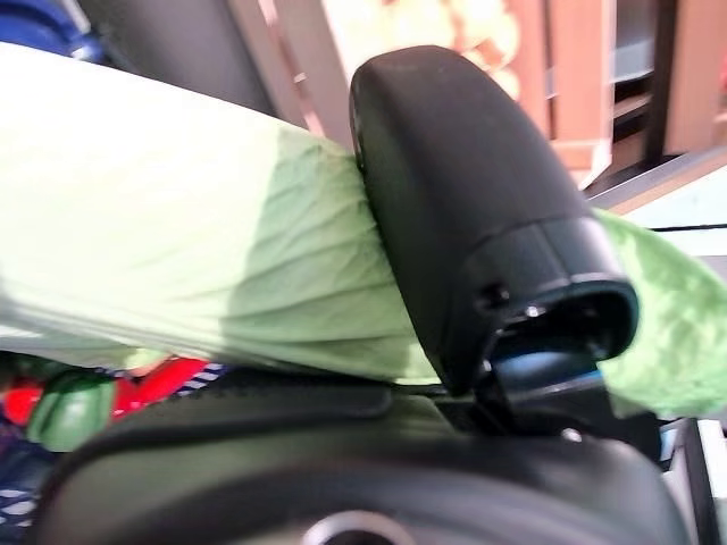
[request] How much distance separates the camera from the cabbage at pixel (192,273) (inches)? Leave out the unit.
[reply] 3.3
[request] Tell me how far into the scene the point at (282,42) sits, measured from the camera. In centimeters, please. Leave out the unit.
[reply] 24.7
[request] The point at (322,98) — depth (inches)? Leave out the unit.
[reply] 9.9
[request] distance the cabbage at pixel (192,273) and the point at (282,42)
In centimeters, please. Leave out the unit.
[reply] 23.1
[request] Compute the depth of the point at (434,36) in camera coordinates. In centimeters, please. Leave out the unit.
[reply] 33.4
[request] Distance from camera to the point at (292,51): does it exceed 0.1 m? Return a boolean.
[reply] True
